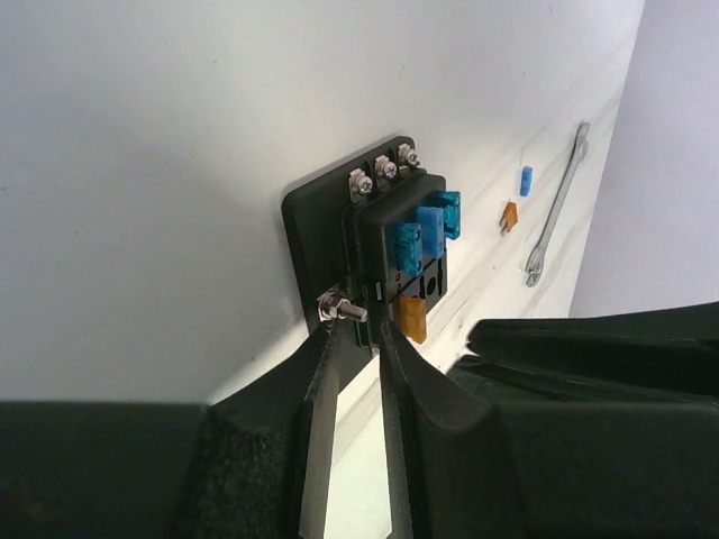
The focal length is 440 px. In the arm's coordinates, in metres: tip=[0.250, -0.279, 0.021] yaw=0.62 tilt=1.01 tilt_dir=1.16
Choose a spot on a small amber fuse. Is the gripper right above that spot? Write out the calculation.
Small amber fuse: pixel (412, 308)
Where the gripper would land: (340, 324)
Offset right in the image: about 0.019 m
Offset up in the image: about 0.004 m
Image right, in the arm's axes = (cos(yaw), sin(yaw)) = (cos(0.62), sin(0.62)) = (0.814, 0.581)
Image up, in the arm's axes = (-sin(yaw), cos(yaw)) = (-0.581, 0.814)
Move = offset right * image right + offset up * image up = 0.019 * (0.814, 0.581) + 0.004 * (-0.581, 0.814) = (0.013, 0.014) m
Goal = tip + move = (0.250, -0.279) + (0.013, 0.014) = (0.263, -0.265) m
Length of the move = sqrt(0.013^2 + 0.014^2) = 0.019 m
Lined up (within 0.02 m)? 0.019 < 0.02, so yes
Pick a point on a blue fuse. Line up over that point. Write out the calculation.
Blue fuse: pixel (430, 218)
Where the gripper would land: (340, 324)
Offset right in the image: about 0.027 m
Offset up in the image: about 0.034 m
Image right, in the arm's axes = (cos(yaw), sin(yaw)) = (cos(0.62), sin(0.62)) = (0.814, 0.581)
Image up, in the arm's axes = (-sin(yaw), cos(yaw)) = (-0.581, 0.814)
Move = offset right * image right + offset up * image up = 0.027 * (0.814, 0.581) + 0.034 * (-0.581, 0.814) = (0.002, 0.043) m
Goal = tip + move = (0.250, -0.279) + (0.002, 0.043) = (0.252, -0.236) m
Length of the move = sqrt(0.002^2 + 0.043^2) = 0.043 m
Already lined up (within 0.02 m)? 0.043 >= 0.02, so no
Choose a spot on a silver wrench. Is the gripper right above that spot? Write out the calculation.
Silver wrench: pixel (535, 264)
Where the gripper would land: (340, 324)
Offset right in the image: about 0.280 m
Offset up in the image: about -0.077 m (as if seen from straight overhead; perspective puts the point's pixel above the landing spot)
Image right, in the arm's axes = (cos(yaw), sin(yaw)) = (cos(0.62), sin(0.62)) = (0.814, 0.581)
Image up, in the arm's axes = (-sin(yaw), cos(yaw)) = (-0.581, 0.814)
Move = offset right * image right + offset up * image up = 0.280 * (0.814, 0.581) + (-0.077) * (-0.581, 0.814) = (0.273, 0.100) m
Goal = tip + move = (0.250, -0.279) + (0.273, 0.100) = (0.523, -0.179) m
Length of the move = sqrt(0.273^2 + 0.100^2) = 0.291 m
Lined up (within 0.02 m)? 0.291 >= 0.02, so no
